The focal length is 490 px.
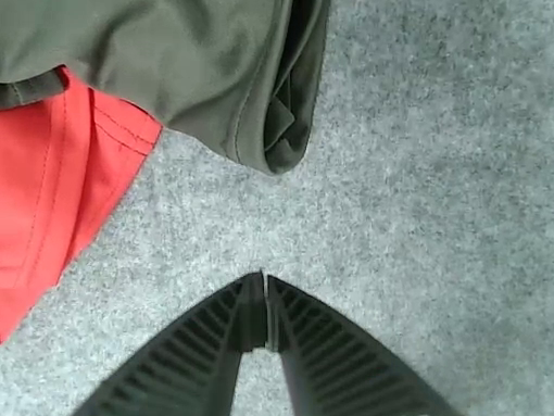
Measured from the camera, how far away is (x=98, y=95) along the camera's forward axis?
21.6cm

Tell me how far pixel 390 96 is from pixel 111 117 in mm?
124

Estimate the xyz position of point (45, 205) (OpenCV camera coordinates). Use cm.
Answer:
(-9.5, -0.1, 20.6)

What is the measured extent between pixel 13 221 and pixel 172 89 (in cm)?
8.3

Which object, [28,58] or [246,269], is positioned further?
[246,269]

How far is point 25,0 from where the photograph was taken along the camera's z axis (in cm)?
19.1

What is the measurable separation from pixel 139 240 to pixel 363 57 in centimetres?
13.5

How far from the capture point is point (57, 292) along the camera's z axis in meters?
0.247

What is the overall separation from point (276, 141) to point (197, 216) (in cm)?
6.3

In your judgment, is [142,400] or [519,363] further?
[519,363]

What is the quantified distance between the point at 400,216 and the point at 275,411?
12.1 cm

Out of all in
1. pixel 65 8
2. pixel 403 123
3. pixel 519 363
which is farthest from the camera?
pixel 519 363

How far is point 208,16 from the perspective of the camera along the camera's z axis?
19.9 centimetres

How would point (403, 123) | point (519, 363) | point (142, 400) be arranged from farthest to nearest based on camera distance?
1. point (519, 363)
2. point (403, 123)
3. point (142, 400)

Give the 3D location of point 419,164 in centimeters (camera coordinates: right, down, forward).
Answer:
(6.6, -2.0, 22.5)

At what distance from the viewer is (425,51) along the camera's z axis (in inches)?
8.37

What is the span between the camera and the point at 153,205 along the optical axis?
23.5 cm

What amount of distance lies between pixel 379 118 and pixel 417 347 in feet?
0.382

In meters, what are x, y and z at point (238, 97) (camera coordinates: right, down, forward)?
(-0.015, -0.045, 0.197)

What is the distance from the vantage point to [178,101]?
209 mm

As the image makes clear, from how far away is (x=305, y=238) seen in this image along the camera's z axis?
23.5 centimetres

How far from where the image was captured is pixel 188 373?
9.2cm

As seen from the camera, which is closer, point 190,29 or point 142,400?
point 142,400
